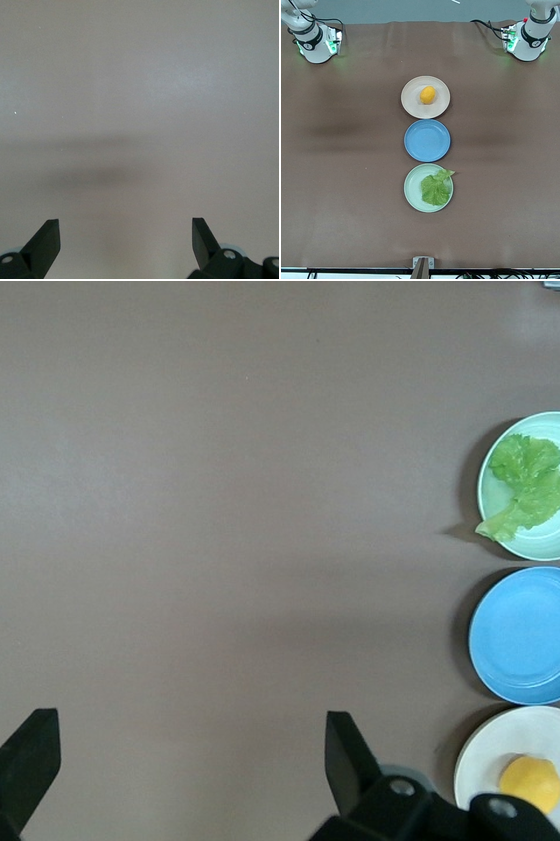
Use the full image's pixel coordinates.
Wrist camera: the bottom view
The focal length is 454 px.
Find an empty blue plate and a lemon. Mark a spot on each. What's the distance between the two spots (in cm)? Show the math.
Empty blue plate: at (531, 635), depth ≈ 64.2 cm
Lemon: at (529, 782), depth ≈ 62.8 cm
Difference in the image plane ≈ 20.4 cm
Depth difference = 64.2 - 62.8 = 1.4 cm
Distance = √(difference in the image plane² + depth difference²) = √(20.4² + 1.4²) = 20.4 cm
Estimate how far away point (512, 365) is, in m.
0.612
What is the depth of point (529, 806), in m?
0.096
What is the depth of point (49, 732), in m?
0.145
